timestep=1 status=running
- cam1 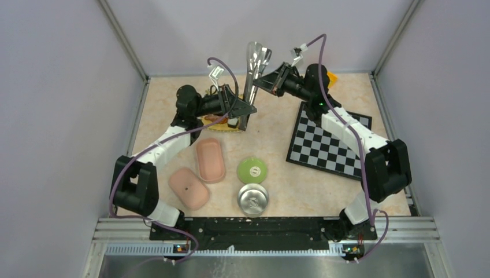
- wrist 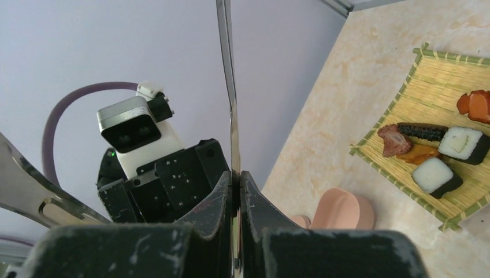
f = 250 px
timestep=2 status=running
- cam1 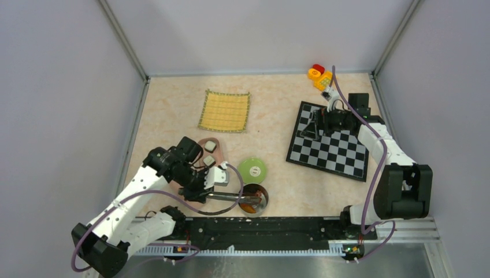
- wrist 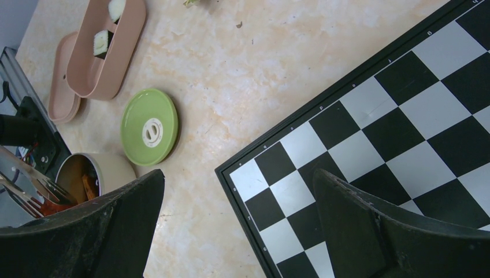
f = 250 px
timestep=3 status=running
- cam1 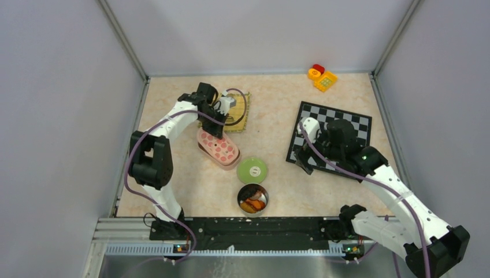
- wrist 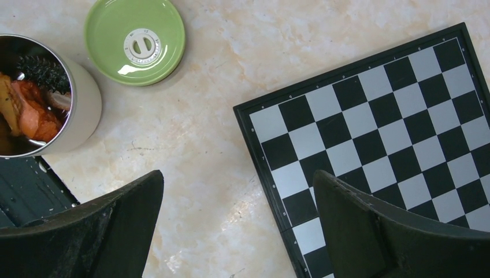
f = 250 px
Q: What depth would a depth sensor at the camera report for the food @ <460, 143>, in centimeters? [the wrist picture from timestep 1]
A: Roughly 31.4 centimetres.
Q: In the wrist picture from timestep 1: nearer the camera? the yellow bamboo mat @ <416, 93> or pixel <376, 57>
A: The yellow bamboo mat @ <416, 93> sits closer.
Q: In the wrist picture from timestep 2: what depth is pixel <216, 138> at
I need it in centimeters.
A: Roughly 32.7 centimetres.
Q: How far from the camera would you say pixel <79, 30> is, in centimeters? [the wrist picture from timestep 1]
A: 58.7 centimetres, roughly.
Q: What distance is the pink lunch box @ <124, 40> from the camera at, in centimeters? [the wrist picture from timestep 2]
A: Depth: 39.5 centimetres.
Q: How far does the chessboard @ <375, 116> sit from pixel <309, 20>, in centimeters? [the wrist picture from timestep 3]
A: Looks like 14.7 centimetres.
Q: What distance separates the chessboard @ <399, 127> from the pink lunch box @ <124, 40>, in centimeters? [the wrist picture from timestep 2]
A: About 40.1 centimetres, straight-line.
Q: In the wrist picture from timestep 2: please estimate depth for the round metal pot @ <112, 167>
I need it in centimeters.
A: Depth: 35.7 centimetres.
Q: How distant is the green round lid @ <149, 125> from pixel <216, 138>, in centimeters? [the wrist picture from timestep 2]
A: About 11.4 centimetres.
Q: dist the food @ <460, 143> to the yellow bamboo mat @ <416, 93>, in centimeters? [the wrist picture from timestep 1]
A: That's roughly 13.3 centimetres.
